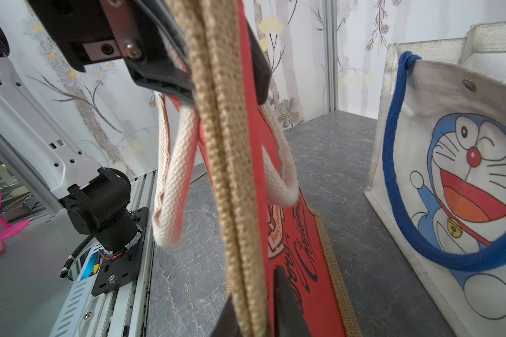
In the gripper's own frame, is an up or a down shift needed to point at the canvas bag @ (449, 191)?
Down.
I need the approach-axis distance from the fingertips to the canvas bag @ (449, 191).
11.0 centimeters forward.
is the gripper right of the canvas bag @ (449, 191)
No.
